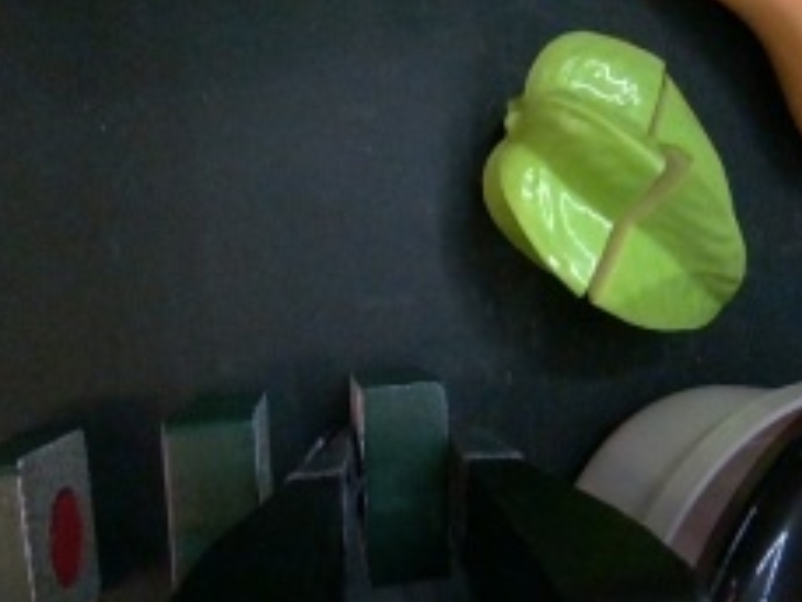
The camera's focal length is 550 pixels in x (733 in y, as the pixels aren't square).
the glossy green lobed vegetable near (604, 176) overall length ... 68 mm
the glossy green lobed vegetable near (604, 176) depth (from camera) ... 135 mm
